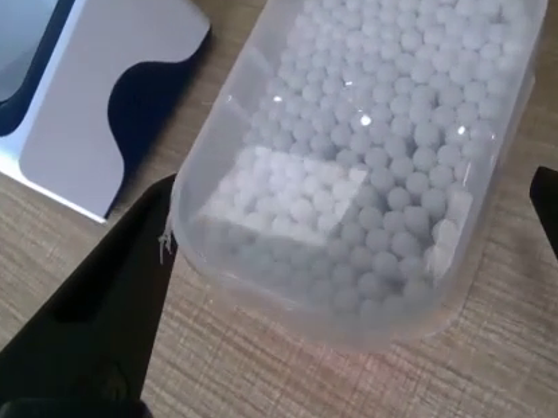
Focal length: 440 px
### how far away is pixel x=159, y=94 from the camera in this shot
That's 8.3in.

### Looking at this photo, what's the depth of pixel x=195, y=11?
Roughly 8.4in from the viewpoint.

### How far would I have to move to get from pixel x=97, y=27 to pixel x=159, y=94 in a straight line?
1.6in or so.

### What's the range from the camera to pixel x=117, y=165?
That's 8.2in.

### Depth comparison between pixel x=500, y=206 and pixel x=97, y=27: which is farther?
Pixel x=97, y=27 is the farther one.

### Can you measure pixel x=402, y=367 to pixel x=301, y=359?
1.4in or so.

### Looking at this photo, what's the depth of pixel x=402, y=367?
Around 5.7in.

### Can you measure pixel x=117, y=165 to pixel x=195, y=11?
About 3.3in apart.

